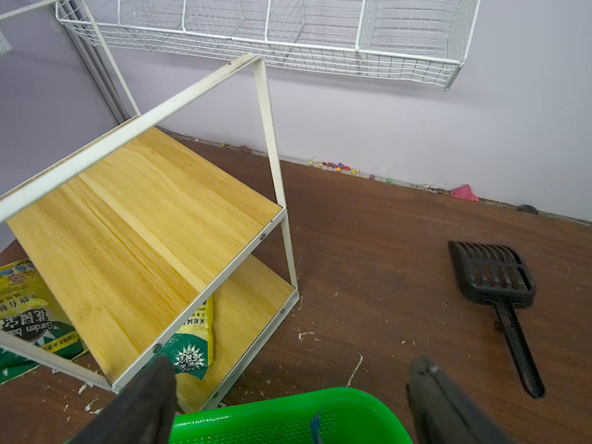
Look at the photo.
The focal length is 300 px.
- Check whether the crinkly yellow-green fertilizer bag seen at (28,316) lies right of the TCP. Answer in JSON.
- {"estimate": false}
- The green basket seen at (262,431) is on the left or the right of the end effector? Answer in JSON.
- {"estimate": "left"}
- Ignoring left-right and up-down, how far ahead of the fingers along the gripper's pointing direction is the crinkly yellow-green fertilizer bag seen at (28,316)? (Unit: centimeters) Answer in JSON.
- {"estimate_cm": 15.1}
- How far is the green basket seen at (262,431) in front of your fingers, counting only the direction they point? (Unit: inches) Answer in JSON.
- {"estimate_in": 4.6}
